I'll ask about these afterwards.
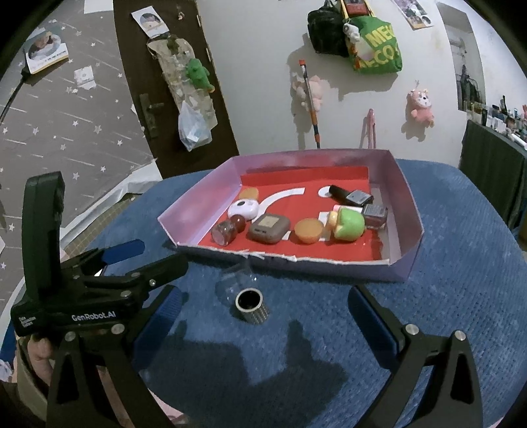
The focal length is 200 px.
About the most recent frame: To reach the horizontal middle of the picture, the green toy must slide left.
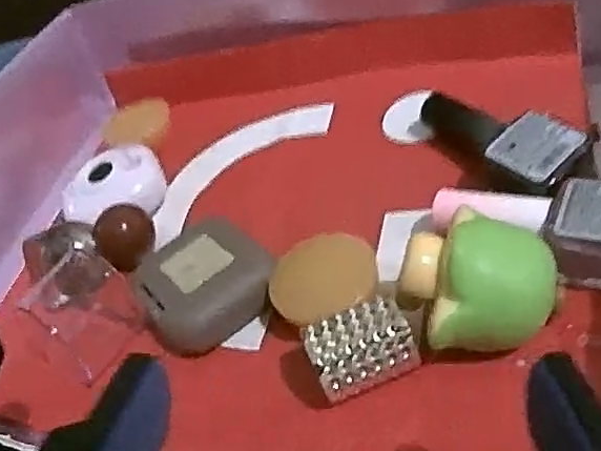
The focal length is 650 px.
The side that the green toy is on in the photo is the right.
